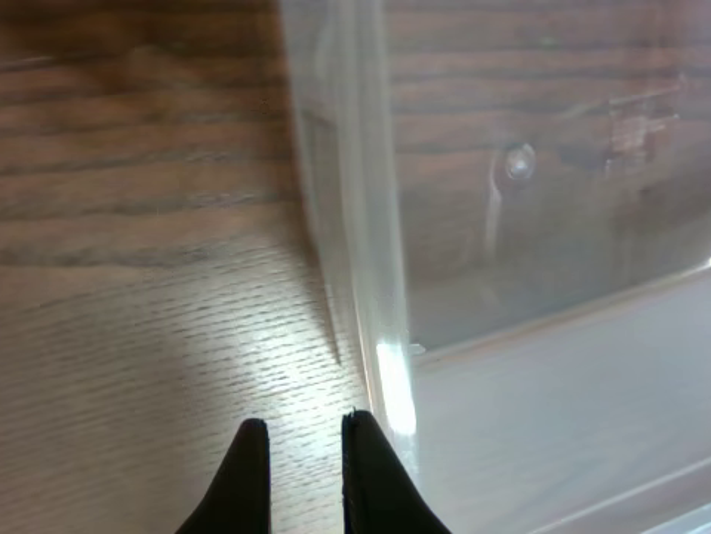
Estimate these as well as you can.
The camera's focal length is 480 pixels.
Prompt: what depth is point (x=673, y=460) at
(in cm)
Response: 32.2 centimetres

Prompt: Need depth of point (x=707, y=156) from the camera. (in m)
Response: 0.237 metres

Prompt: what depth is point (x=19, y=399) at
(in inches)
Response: 6.5 inches

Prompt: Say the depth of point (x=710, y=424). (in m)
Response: 0.322 metres

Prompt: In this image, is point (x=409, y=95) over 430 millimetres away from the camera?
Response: no

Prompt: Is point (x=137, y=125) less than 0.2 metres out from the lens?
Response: yes

